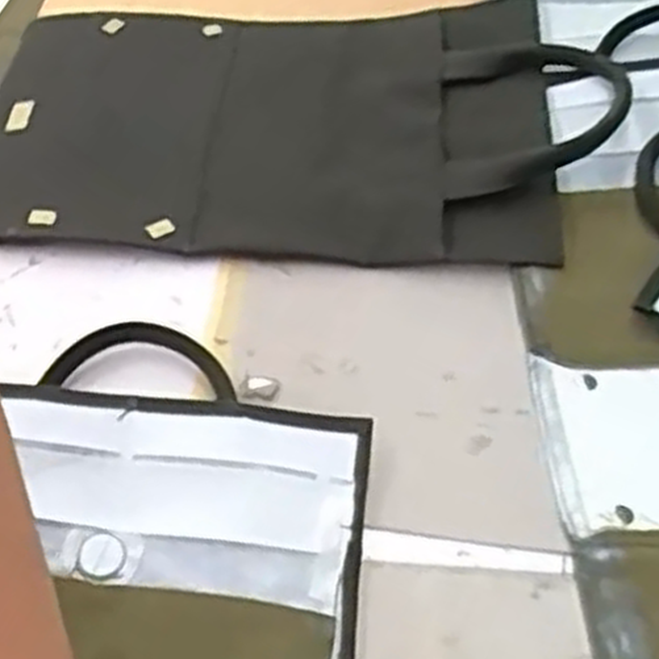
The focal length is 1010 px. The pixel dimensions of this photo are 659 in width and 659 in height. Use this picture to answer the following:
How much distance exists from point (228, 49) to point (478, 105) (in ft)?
0.619

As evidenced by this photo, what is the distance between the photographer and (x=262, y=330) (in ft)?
1.809

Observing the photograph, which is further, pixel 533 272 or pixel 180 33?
pixel 180 33

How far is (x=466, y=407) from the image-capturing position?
1.713 ft

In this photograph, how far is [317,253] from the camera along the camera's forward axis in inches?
22.73

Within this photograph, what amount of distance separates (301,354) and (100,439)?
4.59 inches

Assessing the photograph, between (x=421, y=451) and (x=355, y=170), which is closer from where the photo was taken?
(x=421, y=451)

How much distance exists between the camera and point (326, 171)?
610 millimetres

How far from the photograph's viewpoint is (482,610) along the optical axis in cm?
46.0

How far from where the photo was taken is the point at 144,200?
598 millimetres

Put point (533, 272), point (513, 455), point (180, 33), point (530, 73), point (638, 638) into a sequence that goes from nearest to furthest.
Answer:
point (638, 638) → point (513, 455) → point (533, 272) → point (530, 73) → point (180, 33)

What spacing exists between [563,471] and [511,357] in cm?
6.8

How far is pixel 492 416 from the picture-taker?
518mm

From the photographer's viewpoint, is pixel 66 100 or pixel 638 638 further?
pixel 66 100

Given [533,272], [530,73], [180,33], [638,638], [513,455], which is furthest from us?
[180,33]

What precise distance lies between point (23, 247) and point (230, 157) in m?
0.141

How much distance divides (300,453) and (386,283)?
0.401ft

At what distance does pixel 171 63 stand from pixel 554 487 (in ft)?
1.311

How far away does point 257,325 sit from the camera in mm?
553

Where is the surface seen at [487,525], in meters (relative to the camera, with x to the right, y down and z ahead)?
(0.071, 0.089, 0.484)

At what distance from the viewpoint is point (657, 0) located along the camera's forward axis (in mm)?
695

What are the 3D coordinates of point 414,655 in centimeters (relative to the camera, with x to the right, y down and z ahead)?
(3.5, 13.7, 44.5)

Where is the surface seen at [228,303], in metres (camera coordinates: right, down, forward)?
(-0.057, -0.015, 0.565)
